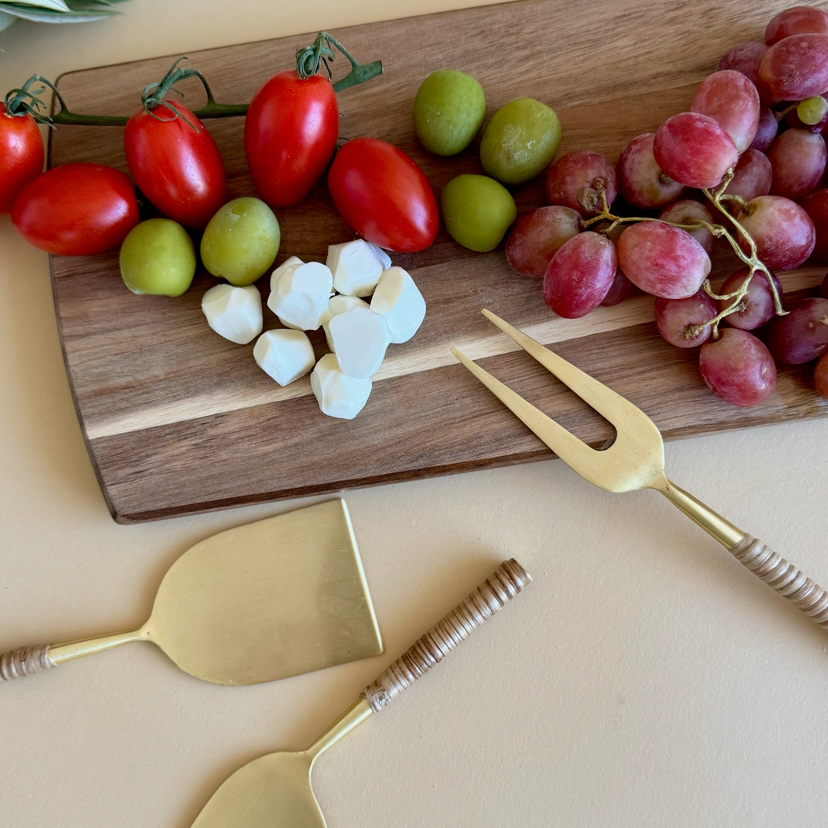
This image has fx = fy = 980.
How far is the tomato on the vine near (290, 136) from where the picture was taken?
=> 306 mm
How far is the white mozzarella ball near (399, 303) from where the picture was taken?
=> 307 mm
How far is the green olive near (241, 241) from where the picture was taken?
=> 304 mm
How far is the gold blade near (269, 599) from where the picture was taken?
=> 315 mm
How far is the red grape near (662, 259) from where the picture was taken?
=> 291 mm
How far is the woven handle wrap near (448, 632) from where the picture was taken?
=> 308 mm
